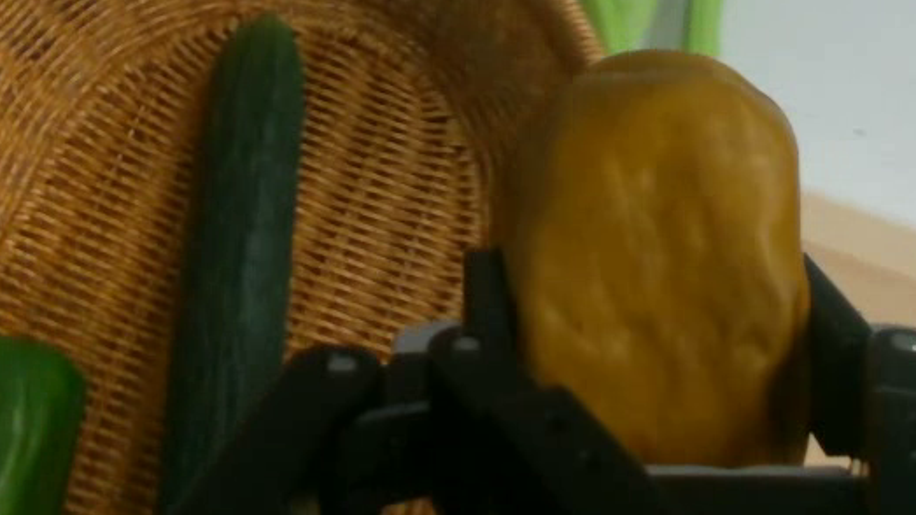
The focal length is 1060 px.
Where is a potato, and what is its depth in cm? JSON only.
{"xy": [657, 253], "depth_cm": 15.0}
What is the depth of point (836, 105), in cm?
44.8
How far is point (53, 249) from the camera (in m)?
0.39
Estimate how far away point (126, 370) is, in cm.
37.3
